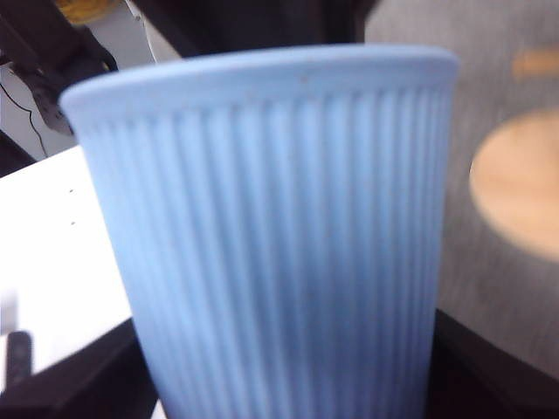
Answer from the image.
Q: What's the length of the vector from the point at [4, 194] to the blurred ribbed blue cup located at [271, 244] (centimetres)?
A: 59.9
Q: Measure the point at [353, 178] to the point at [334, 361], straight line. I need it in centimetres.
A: 3.4
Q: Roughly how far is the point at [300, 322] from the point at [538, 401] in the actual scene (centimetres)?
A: 4.3
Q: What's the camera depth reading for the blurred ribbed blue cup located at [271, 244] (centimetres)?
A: 6.3
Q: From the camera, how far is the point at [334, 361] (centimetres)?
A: 7.2
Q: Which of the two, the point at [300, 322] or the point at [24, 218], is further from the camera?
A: point at [24, 218]
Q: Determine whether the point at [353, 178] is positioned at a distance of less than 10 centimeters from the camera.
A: Yes.
